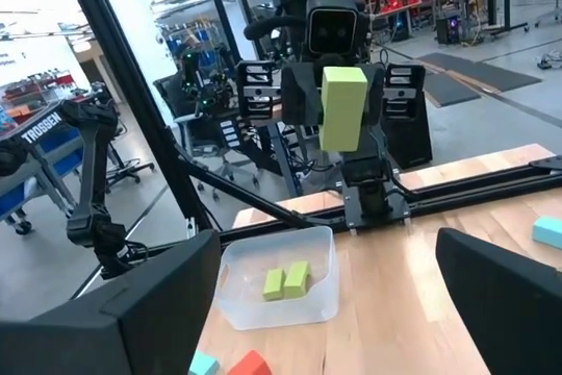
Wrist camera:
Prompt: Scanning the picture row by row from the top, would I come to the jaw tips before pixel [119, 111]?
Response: no

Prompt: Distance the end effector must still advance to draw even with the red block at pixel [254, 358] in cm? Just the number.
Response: 22.9

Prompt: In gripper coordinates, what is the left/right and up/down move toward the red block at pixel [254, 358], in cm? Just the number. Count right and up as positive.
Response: (-7.4, -31.1)

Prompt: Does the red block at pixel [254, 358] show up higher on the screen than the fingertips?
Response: no

